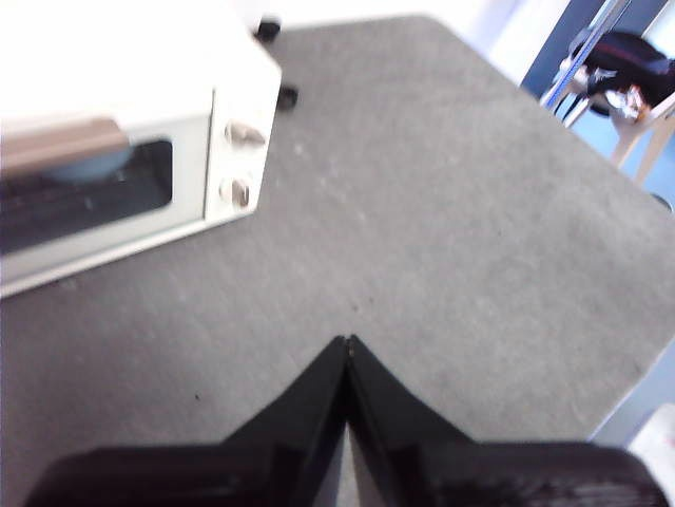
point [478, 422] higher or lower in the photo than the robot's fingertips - Lower
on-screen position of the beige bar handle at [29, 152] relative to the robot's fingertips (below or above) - Above
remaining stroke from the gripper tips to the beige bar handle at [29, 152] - 20.5 cm
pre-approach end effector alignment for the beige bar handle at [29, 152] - Left by 20.3 cm, up by 2.4 cm
